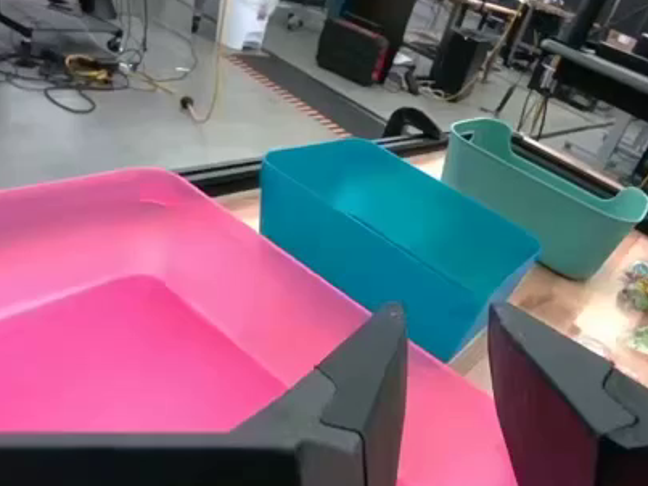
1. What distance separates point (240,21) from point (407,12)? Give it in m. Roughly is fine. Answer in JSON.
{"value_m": 1.3}
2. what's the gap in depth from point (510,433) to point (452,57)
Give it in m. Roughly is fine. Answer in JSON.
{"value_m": 4.3}
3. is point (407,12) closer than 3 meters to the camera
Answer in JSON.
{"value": false}
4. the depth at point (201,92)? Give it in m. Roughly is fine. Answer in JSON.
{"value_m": 3.0}
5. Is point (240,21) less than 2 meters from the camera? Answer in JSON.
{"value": false}
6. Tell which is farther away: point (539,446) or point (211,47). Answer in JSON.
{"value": "point (211,47)"}
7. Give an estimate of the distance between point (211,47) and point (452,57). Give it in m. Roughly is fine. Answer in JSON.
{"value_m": 2.0}
